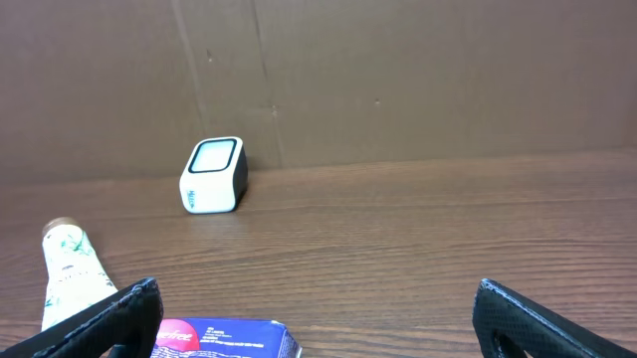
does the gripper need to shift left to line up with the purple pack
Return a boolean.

true

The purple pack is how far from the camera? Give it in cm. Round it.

I'd say 24 cm.

